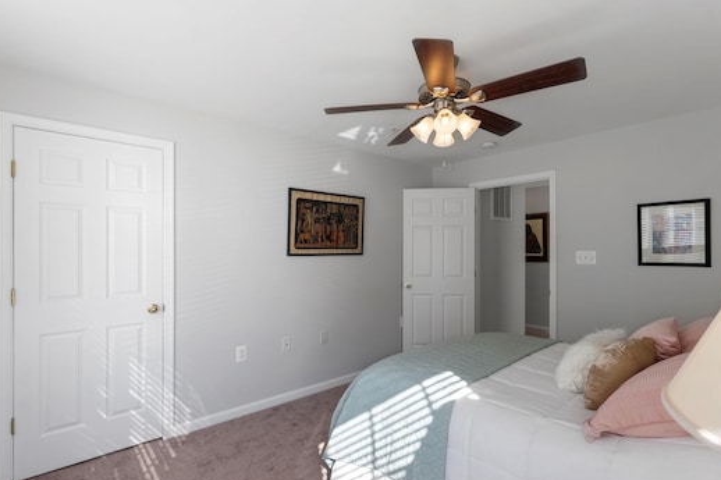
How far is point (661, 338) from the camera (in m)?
1.844
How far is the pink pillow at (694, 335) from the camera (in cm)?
193.1
